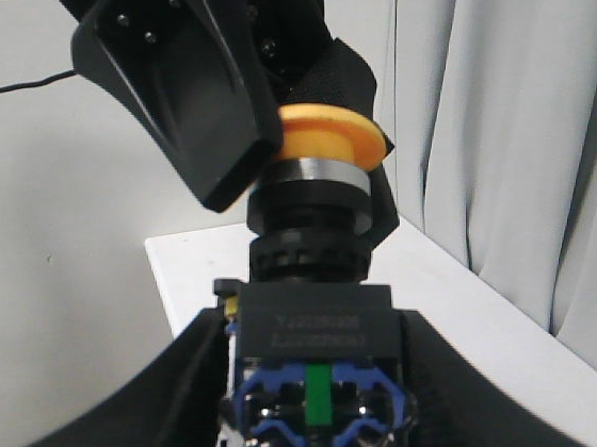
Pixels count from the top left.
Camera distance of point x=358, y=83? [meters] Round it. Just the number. 0.18
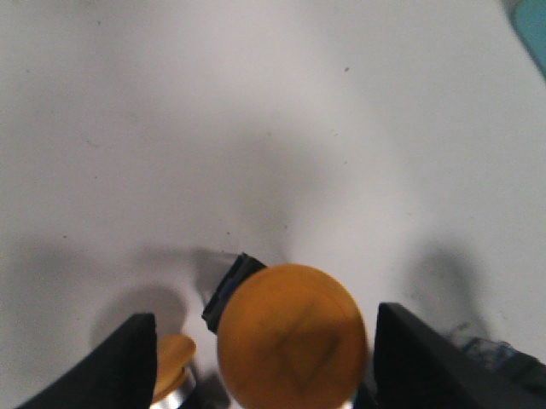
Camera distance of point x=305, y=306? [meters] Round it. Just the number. 0.11
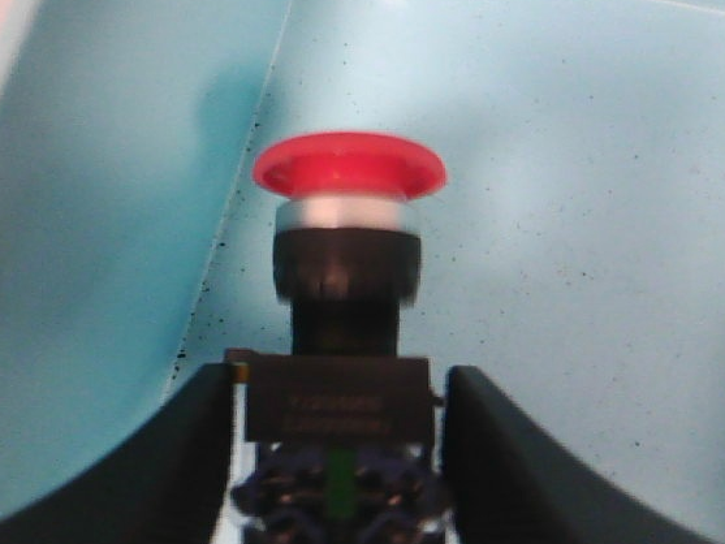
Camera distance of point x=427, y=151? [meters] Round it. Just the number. 0.12
